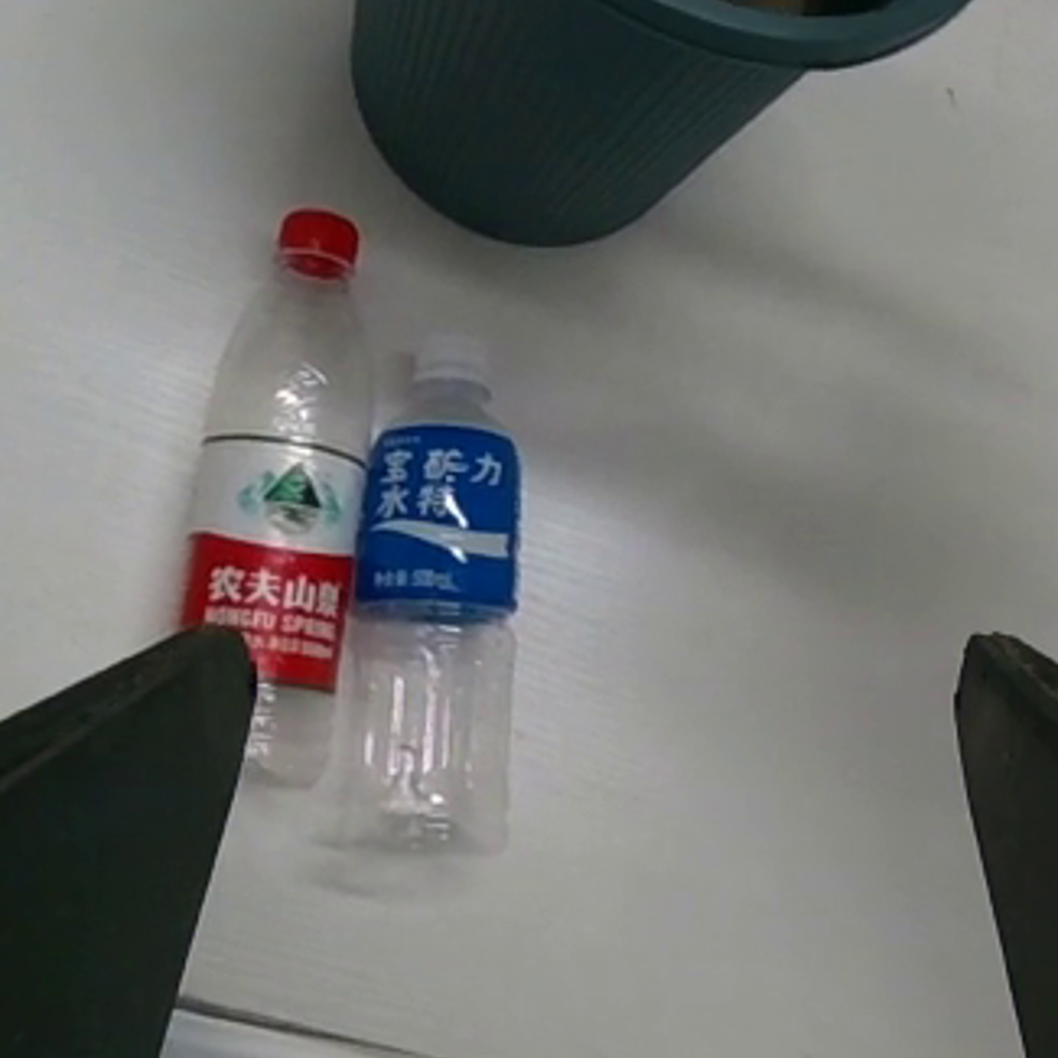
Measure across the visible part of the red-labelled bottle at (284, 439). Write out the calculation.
Actual size ≈ 21.4 cm
Opposite edges: (247, 755), (312, 212)
Size in the image = √((312 - 247)² + (755 - 212)²) = 547 px
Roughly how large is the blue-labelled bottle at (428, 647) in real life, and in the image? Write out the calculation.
Actual size ≈ 20.9 cm
Opposite edges: (417, 846), (447, 336)
Size in the image = √((447 - 417)² + (846 - 336)²) = 511 px
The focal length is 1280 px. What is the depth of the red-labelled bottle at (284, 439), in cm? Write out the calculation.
Depth = focal length × actual size / size in the image = 1280 × 21.4 / 547 = 50.1 cm
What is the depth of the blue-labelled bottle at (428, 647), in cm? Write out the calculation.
Depth = focal length × actual size / size in the image = 1280 × 20.9 / 511 = 52.4 cm
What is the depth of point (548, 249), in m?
0.591
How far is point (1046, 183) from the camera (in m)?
0.700
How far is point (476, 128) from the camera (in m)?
0.485
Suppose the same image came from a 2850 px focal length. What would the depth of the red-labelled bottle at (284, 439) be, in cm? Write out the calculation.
Depth = focal length × actual size / size in the image = 2850 × 21.4 / 547 = 111.5 cm
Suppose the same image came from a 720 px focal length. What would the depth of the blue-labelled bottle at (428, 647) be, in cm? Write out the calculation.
Depth = focal length × actual size / size in the image = 720 × 20.9 / 511 = 29.4 cm
